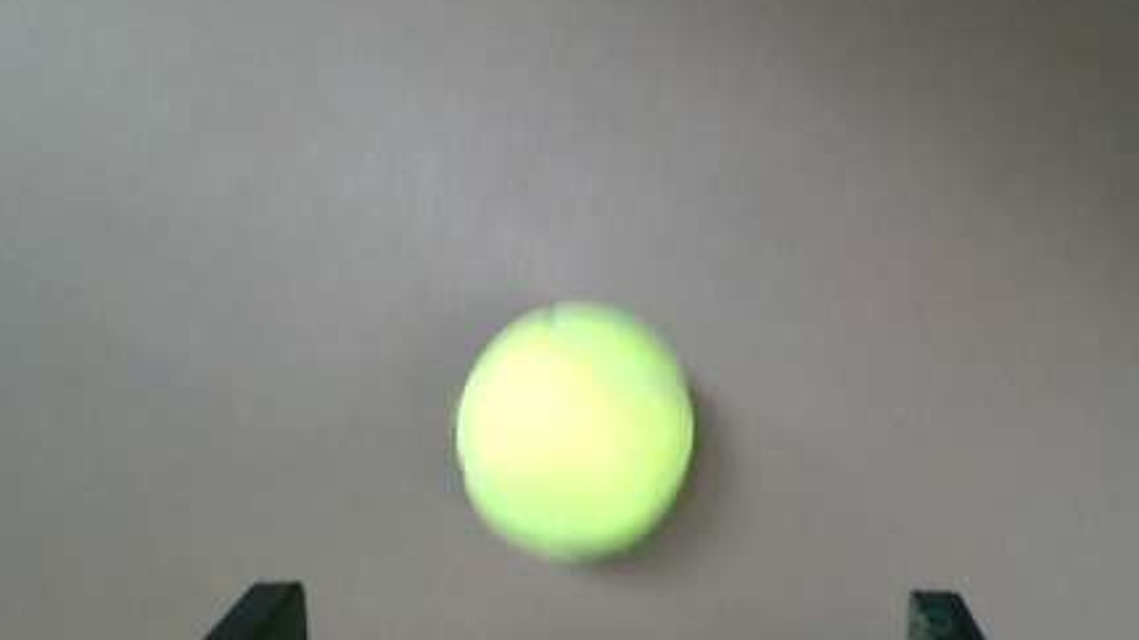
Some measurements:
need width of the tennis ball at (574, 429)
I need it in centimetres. 6.3 centimetres
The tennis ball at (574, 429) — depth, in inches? 10.3 inches
